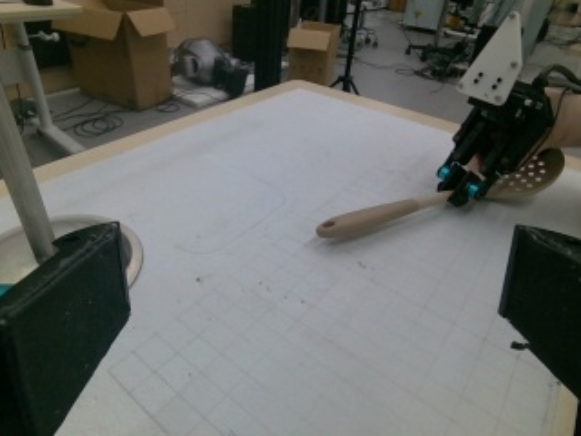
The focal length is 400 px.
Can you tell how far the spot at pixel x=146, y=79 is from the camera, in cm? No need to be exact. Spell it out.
two hundred fifteen centimetres

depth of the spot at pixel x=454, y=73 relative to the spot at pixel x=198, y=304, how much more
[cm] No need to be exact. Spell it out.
three hundred four centimetres

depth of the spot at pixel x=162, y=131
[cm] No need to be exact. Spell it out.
fifty-six centimetres

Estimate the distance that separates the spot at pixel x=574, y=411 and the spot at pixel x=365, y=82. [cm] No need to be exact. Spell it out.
three hundred one centimetres

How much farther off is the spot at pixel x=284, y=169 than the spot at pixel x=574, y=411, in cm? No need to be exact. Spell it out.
twenty-three centimetres

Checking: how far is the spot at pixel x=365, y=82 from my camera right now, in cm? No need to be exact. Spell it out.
three hundred two centimetres

